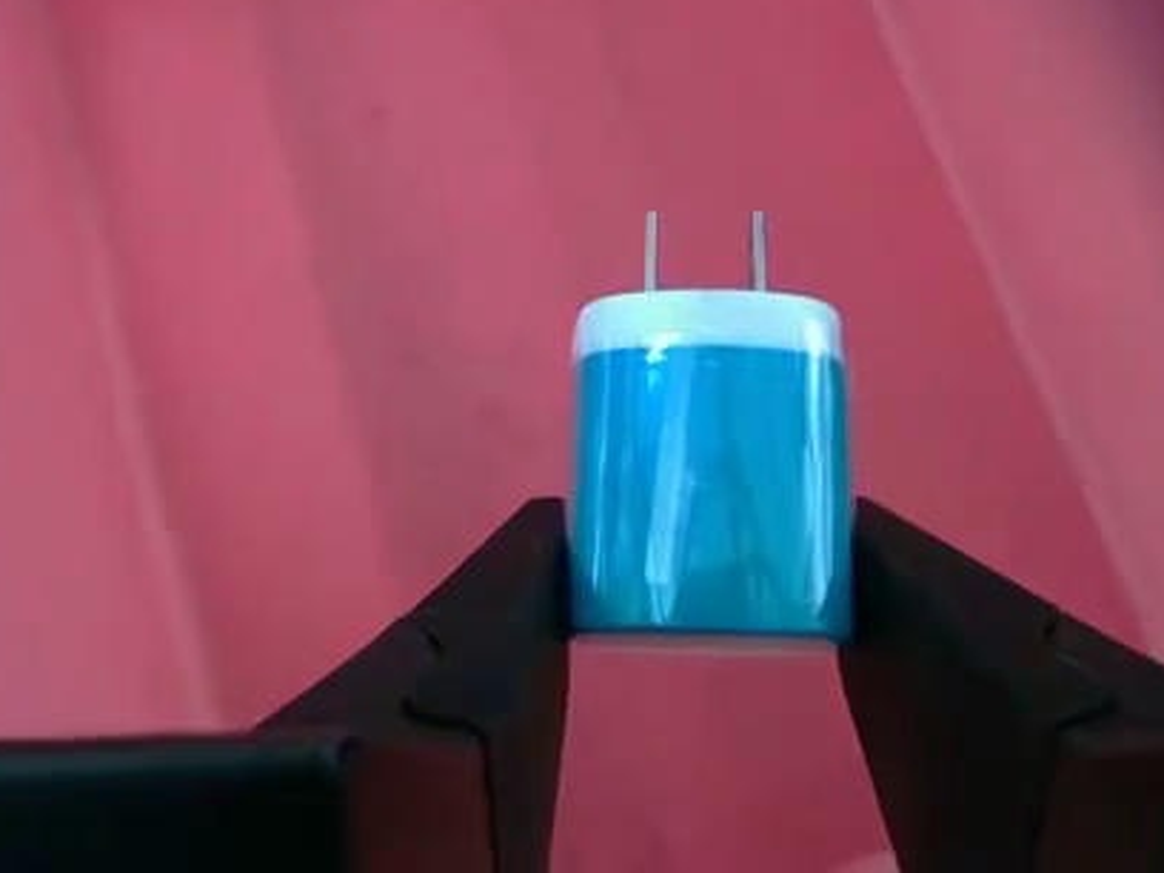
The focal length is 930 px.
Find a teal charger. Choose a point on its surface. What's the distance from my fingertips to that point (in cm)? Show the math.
Where the fingertips would meet: pixel (692, 531), depth ≈ 11.0 cm
Teal charger: pixel (708, 363), depth ≈ 9.2 cm
Forward = object depth - fingertip depth = 9.2 - 11.0 = -1.8 cm
Right of the fingertips ≈ 0.0 cm
Down from the fingertips ≈ -2.0 cm
Distance = √(forward² + right² + down²) = √((-1.8)² + 0.0² + (-2.0)²) = 2.7 cm
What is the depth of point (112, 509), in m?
0.17
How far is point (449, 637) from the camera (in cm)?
7.2
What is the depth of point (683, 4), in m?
0.20
